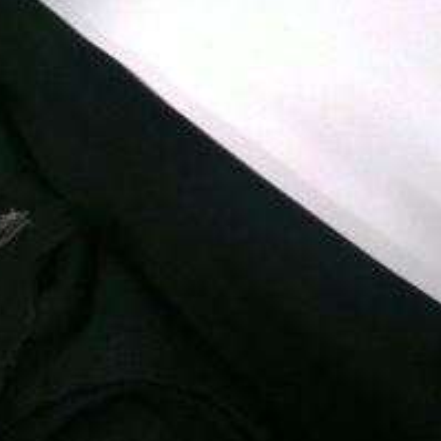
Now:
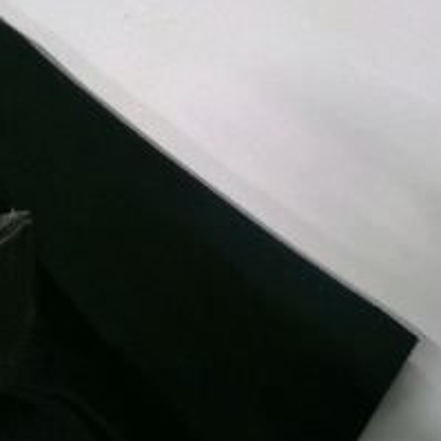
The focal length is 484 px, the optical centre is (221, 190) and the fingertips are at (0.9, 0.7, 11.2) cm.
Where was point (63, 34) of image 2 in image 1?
[151, 60]
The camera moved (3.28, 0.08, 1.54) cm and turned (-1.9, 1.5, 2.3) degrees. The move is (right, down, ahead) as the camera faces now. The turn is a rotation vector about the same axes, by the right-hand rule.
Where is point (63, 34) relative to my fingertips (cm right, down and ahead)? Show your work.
In image 1: (151, 60)
Lens distortion: small
Without the rotation = (151, 60) rotated by (1.9, -1.5, -2.3) degrees = (132, 45)
Parallax in x = 132 - 63 = 69 px
Pixels from centre = 132 - 221 = -89 px
Depth = (focal length · move right - pixels from centre · move ahead) / parallax = (484 · 3.28 - (-89) · 1.54) / 69 = (1587.52 - (-137.06)) / 69 = 1724.58 / 69 = 25.0 cm
Right of the camera = (x - centre x) · depth / focal length = (63 - 221) · 25.0 / 484 = -8.2 cm
Down from the camera = (y - centre y) · depth / focal length = (34 - 190) · 25.0 / 484 = -8.1 cm
From the fingertips = (right, down, depth) - fingertips = (-8.2, -8.1, 25.0) - (0.9, 0.7, 11.2) = (-9.1, -8.8, 13.8) cm
Between the fingers? no
